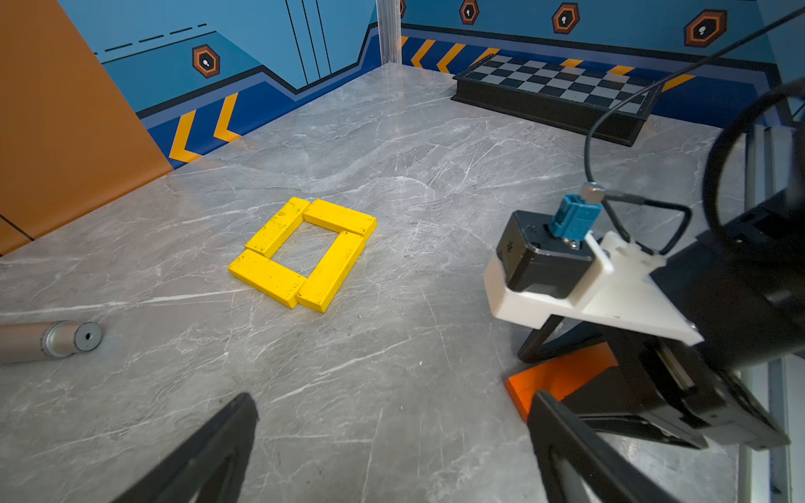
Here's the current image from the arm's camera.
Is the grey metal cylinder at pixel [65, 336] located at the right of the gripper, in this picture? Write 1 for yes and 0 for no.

0

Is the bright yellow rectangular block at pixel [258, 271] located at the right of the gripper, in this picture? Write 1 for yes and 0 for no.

0

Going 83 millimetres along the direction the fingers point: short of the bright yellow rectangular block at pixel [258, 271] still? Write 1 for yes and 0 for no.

1

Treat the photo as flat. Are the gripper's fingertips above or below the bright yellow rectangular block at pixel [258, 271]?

In the photo, the gripper's fingertips are below the bright yellow rectangular block at pixel [258, 271].

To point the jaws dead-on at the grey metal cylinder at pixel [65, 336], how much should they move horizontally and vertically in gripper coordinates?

To line the gripper up with the grey metal cylinder at pixel [65, 336] in its own frame, it should move 29.3 centimetres to the left and 9.3 centimetres down.

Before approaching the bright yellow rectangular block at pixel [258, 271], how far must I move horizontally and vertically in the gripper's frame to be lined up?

The sideways and vertical offset from the gripper's axis to the bright yellow rectangular block at pixel [258, 271] is 14.4 centimetres to the left and 7.0 centimetres down.

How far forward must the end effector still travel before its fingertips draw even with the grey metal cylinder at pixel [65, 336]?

The grey metal cylinder at pixel [65, 336] is 12.8 centimetres ahead.

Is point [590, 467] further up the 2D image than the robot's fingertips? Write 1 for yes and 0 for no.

0.

